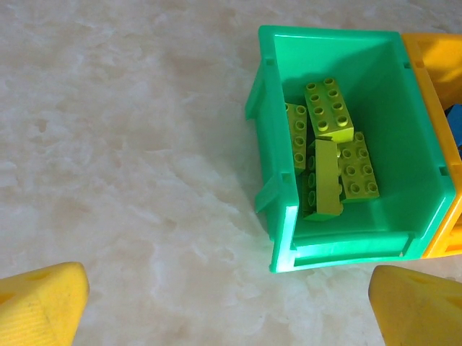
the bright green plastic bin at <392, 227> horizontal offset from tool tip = 13.4 centimetres right
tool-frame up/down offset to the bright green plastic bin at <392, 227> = 6.7 centimetres down
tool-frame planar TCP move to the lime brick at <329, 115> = 8.8 centimetres right; 1.1 centimetres up
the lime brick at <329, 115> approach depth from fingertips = 17.5 centimetres
